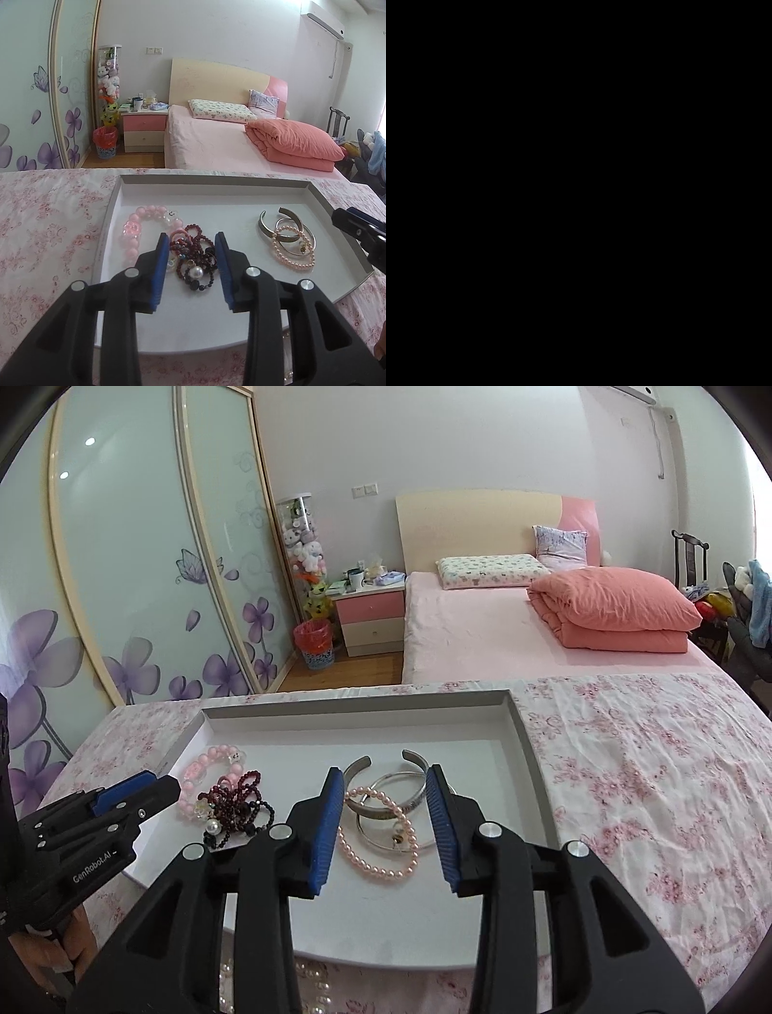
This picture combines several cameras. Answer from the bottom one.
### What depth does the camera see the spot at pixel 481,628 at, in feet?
Approx. 3.7 feet

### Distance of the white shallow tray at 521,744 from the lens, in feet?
Approx. 0.7 feet

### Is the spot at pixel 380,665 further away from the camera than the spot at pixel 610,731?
Yes

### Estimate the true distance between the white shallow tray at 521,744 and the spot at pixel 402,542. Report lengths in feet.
Approx. 6.3 feet

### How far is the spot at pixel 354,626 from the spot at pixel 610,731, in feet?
Approx. 6.0 feet

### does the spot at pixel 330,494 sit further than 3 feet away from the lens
Yes

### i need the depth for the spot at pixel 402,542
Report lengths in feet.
Approx. 5.9 feet

